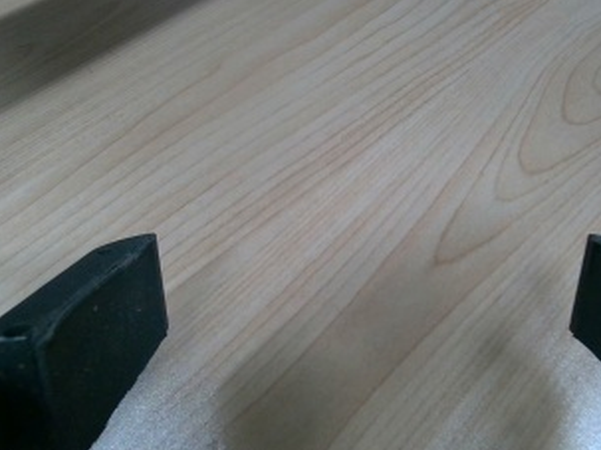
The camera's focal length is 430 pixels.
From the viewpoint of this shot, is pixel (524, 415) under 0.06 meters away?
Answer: No
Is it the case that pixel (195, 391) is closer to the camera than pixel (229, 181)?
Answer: Yes
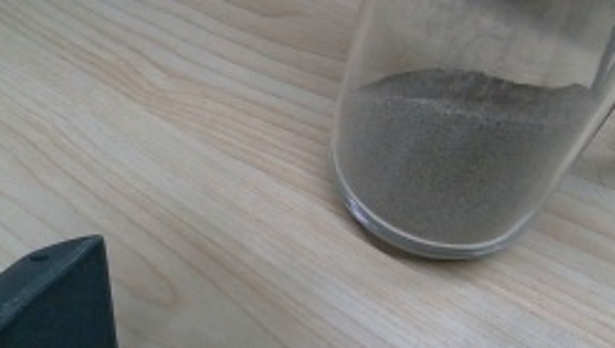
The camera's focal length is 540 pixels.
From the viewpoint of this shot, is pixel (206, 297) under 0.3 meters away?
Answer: Yes
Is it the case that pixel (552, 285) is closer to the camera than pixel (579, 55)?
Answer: No
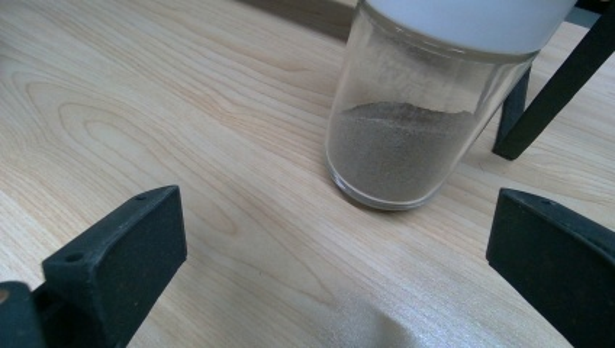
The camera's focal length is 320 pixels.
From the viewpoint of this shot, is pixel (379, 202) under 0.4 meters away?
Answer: Yes
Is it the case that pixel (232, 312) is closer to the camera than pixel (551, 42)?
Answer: Yes
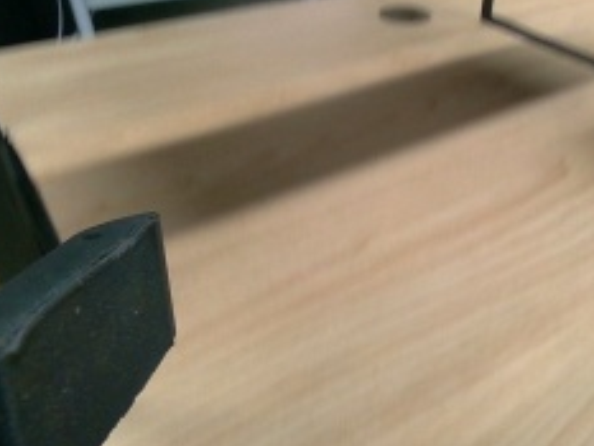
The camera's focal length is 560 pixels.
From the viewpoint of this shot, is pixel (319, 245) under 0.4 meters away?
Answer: Yes
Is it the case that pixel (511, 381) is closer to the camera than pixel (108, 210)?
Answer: Yes
